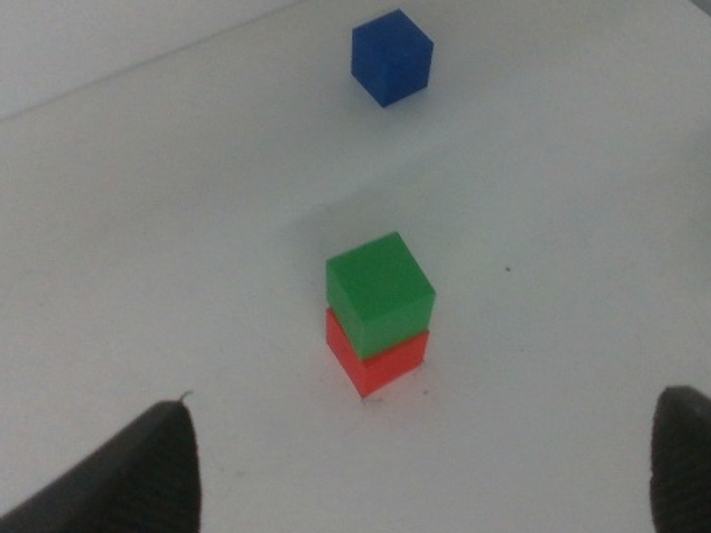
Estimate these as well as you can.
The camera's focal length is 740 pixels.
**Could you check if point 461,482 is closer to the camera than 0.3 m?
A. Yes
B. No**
B

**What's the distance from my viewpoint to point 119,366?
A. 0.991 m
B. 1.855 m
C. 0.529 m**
C

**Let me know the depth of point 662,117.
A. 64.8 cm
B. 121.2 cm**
A

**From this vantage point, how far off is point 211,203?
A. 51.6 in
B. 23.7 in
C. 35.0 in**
B

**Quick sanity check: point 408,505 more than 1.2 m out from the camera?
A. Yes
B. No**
B

